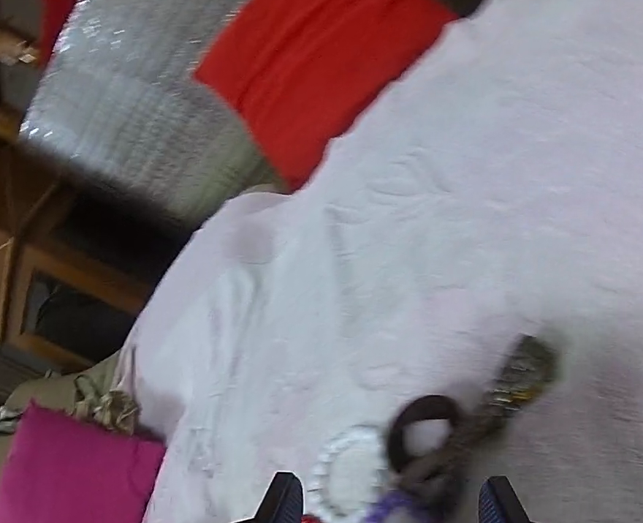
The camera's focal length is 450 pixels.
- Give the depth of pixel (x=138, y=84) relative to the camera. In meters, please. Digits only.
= 0.89
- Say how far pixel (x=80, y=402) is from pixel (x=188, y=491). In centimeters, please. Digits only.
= 57
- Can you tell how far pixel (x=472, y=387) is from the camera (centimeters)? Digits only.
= 20
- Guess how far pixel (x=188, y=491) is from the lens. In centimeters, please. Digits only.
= 44
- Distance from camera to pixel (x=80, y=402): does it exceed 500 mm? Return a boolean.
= True
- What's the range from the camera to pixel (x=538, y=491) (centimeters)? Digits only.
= 15
